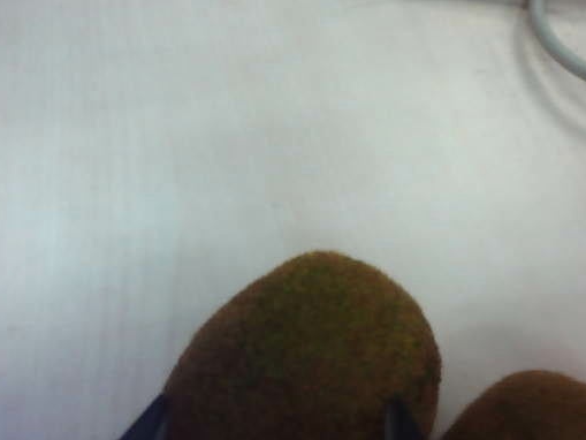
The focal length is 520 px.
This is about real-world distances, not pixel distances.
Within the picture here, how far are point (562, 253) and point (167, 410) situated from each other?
152 millimetres

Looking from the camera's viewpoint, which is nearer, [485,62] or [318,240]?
[318,240]

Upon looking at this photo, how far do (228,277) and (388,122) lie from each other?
8.6cm

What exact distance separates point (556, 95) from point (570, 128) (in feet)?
0.056

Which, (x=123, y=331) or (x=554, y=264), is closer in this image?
(x=123, y=331)

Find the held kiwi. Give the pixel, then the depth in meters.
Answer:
[309, 363], 0.094 meters

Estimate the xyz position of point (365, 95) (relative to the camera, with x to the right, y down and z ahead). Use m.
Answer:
(0.029, -0.049, 0.203)

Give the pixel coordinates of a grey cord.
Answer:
(581, 68)

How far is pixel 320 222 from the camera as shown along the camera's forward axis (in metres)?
0.178

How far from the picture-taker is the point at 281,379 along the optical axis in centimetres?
9.2

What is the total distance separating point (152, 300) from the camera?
0.161 metres

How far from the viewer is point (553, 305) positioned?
0.578 feet

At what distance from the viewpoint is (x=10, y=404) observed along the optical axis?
0.477 ft

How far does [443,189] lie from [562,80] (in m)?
0.085

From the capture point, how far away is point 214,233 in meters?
0.172

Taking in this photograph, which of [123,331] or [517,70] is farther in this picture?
[517,70]

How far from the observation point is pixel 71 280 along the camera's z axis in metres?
0.160

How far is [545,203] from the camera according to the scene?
193 millimetres

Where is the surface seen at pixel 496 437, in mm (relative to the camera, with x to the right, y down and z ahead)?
(47, 50, 120)
